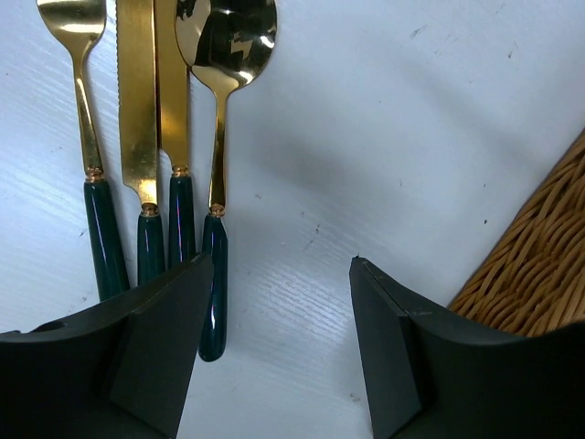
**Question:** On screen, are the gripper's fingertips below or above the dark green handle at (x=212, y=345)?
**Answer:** The gripper's fingertips appear above the dark green handle at (x=212, y=345) in the 2D image.

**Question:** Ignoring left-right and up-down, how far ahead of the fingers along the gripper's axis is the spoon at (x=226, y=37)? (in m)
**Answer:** Something like 0.071 m.

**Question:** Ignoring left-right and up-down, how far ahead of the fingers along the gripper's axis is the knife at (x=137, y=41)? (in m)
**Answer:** Something like 0.065 m.

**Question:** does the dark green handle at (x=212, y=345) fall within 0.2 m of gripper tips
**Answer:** Yes

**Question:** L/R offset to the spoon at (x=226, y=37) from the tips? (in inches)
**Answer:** Something like 0.9 in left.

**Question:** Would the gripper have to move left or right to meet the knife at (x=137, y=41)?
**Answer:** Left, no doubt.

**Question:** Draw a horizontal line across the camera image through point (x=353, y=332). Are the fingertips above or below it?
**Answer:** In the camera image, the fingertips are above point (x=353, y=332).

